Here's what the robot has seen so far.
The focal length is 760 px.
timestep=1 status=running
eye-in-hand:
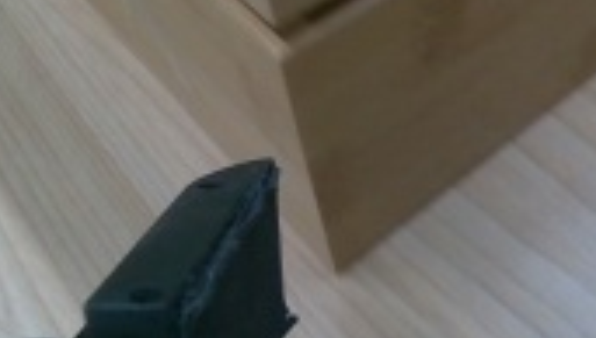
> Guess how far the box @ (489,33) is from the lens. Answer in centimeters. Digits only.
14.1
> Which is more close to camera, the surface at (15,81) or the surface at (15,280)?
surface at (15,280)
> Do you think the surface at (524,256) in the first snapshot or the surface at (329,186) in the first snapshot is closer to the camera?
surface at (329,186) in the first snapshot
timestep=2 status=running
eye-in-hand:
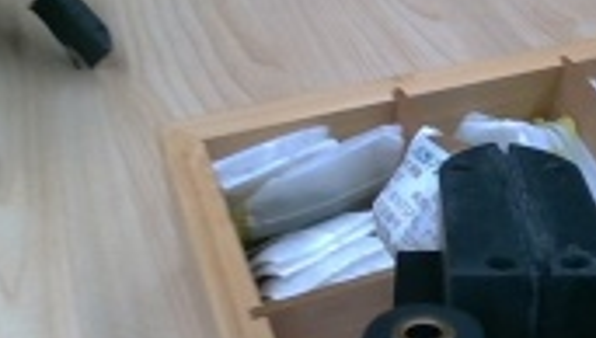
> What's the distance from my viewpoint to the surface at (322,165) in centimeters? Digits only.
24.8
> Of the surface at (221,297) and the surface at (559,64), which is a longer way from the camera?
surface at (559,64)
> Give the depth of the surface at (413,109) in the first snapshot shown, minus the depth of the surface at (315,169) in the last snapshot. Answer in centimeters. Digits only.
-10.5
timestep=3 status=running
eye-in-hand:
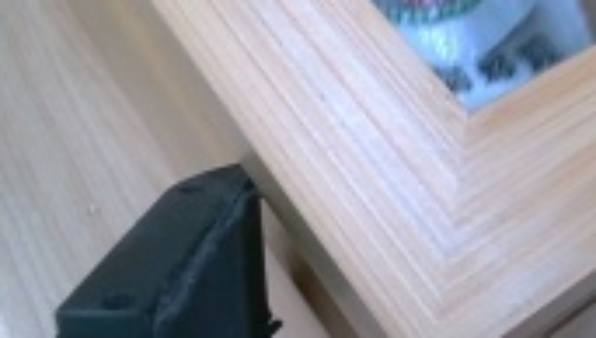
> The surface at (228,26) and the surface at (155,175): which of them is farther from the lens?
surface at (155,175)
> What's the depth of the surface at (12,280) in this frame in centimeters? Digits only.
19.3
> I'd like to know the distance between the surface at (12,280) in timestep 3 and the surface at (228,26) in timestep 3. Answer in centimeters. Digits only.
12.6
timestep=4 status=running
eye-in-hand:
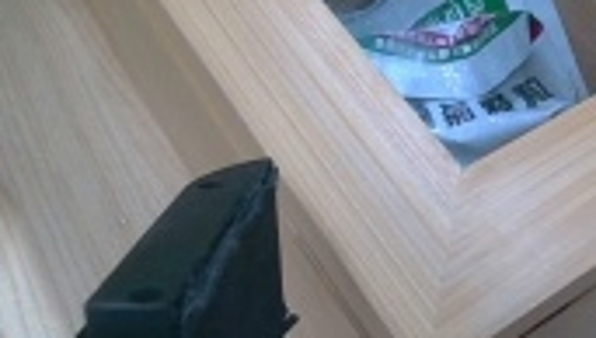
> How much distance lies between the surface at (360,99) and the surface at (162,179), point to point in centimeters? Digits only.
11.2
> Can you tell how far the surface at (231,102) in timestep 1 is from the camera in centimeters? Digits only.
15.2
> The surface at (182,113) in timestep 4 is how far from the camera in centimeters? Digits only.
18.0
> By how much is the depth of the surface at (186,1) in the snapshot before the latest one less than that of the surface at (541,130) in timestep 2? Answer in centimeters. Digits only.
17.0
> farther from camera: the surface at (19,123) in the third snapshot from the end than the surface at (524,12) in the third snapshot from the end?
No
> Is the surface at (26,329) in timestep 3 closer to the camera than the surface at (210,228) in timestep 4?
No
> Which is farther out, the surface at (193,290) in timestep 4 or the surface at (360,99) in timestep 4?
surface at (360,99) in timestep 4
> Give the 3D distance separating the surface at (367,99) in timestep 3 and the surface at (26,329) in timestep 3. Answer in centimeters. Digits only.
13.1
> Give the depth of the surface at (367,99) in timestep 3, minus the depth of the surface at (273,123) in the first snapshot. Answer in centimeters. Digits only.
-5.1
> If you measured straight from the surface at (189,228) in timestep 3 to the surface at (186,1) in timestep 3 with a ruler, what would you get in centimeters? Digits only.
2.7
